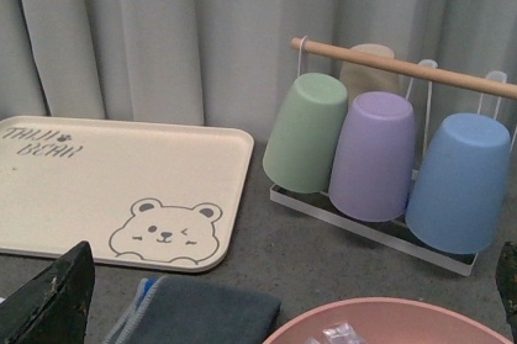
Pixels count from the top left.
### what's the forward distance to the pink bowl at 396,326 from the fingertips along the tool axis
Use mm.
About 146 mm

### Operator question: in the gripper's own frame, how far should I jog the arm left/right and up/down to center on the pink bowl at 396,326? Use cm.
9.3 cm to the right, then 19.9 cm down

